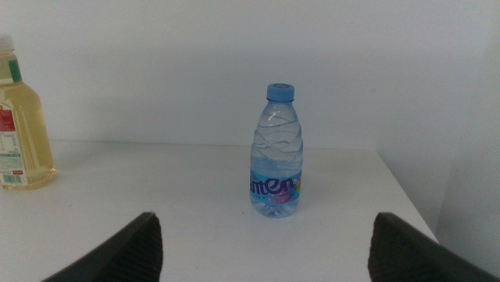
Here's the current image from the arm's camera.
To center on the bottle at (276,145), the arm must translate right.
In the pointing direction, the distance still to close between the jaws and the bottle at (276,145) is 29.8 cm.
